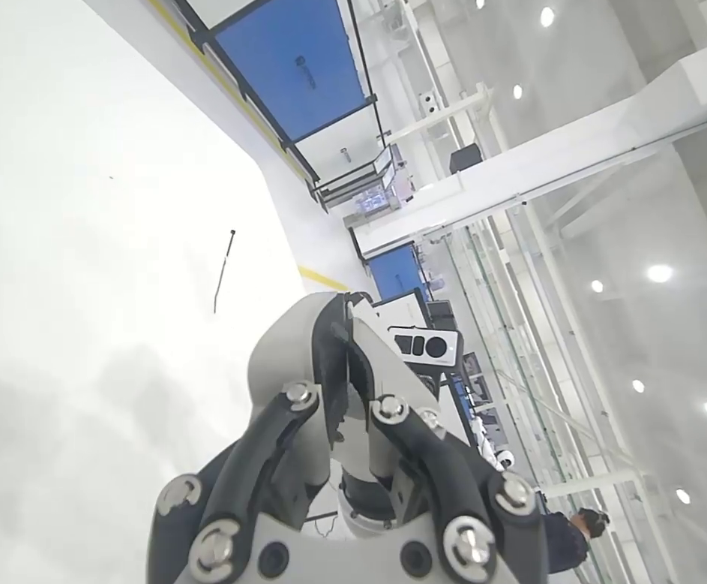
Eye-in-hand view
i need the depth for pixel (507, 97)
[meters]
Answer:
4.408
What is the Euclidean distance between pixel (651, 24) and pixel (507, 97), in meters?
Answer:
1.890
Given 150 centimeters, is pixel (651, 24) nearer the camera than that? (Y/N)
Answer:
N
